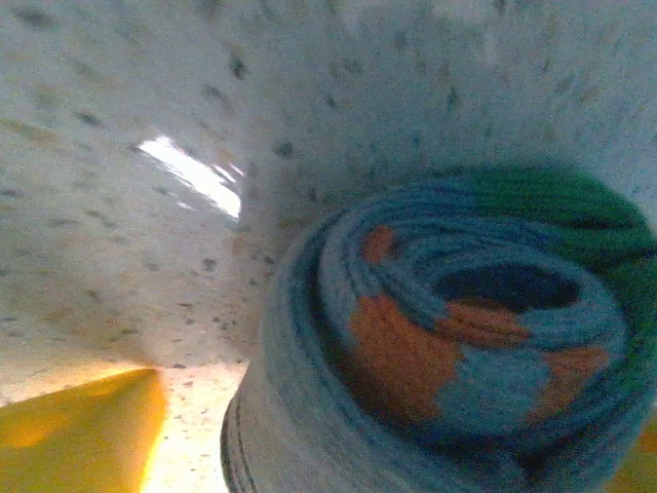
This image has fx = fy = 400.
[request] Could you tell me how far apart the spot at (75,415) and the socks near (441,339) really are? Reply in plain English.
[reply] Estimated: 2.5 inches.
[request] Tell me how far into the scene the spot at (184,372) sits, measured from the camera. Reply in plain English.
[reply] Somewhere near 3.7 inches.
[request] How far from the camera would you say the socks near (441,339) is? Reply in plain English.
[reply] The depth is 2.3 inches.
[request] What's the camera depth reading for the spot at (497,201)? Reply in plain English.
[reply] Its depth is about 2.7 inches.
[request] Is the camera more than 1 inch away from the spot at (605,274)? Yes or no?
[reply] Yes.
